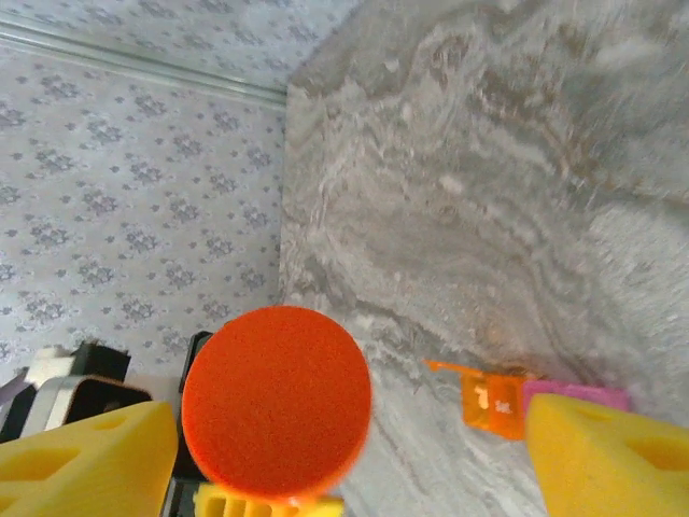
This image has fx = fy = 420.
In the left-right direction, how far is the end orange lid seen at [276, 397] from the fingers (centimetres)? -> It's 1.9 cm to the left.
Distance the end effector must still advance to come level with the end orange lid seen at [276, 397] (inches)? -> 0.4 in forward.
